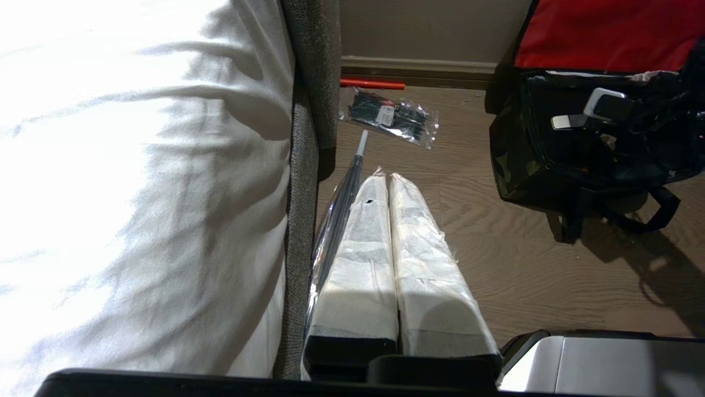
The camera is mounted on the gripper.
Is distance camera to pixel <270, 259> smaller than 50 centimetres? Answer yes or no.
Yes.
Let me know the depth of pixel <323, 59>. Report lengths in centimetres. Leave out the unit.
44.5
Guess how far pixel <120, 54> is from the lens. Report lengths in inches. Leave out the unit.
7.6
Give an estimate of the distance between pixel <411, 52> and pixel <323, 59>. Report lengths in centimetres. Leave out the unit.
39.7
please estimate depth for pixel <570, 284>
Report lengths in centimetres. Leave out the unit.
70.4
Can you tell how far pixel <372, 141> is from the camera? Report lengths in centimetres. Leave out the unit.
79.9
